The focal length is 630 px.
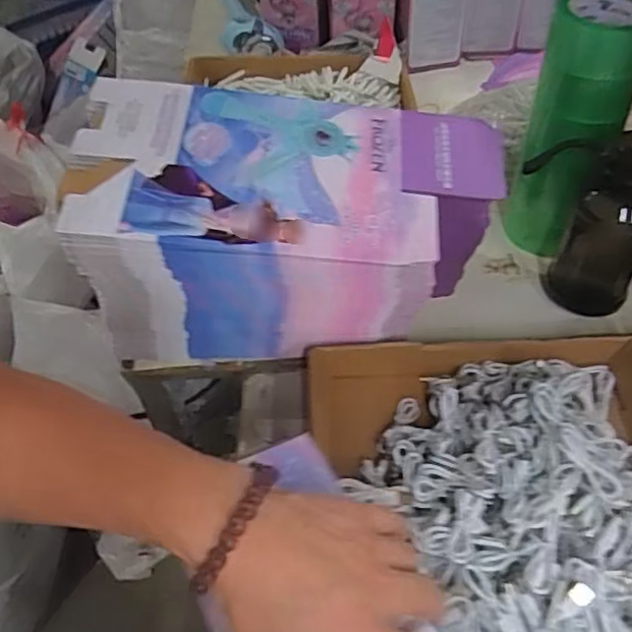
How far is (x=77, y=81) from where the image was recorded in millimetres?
1726

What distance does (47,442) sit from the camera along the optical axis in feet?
1.122

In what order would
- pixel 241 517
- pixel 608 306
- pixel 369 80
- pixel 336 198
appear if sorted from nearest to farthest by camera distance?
pixel 241 517, pixel 336 198, pixel 608 306, pixel 369 80

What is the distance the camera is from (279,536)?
12.95 inches

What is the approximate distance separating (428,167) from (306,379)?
277mm

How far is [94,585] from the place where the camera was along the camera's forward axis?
1299mm

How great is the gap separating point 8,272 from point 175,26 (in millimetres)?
715

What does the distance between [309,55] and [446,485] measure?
2.742ft

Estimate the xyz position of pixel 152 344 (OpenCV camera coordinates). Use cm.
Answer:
(-18.0, 2.8, 72.3)

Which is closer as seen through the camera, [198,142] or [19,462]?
[19,462]

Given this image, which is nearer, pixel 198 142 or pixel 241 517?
pixel 241 517

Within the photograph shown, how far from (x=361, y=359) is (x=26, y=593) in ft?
2.772

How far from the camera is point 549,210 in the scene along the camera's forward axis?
80.1cm

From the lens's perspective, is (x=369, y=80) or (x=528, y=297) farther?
(x=369, y=80)

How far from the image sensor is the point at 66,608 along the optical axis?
49.85 inches

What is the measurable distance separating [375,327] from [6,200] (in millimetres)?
1045

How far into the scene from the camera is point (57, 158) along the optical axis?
1234mm

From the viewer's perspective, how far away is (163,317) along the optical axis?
2.212 ft

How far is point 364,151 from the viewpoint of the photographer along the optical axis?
61.7 centimetres

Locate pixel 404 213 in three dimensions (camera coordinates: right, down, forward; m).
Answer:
(0.084, -0.098, 0.587)

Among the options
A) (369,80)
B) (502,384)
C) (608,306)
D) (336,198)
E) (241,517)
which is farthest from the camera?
(369,80)

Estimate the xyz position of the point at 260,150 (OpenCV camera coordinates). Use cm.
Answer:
(-5.3, -16.2, 60.6)

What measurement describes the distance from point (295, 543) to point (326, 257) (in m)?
0.289
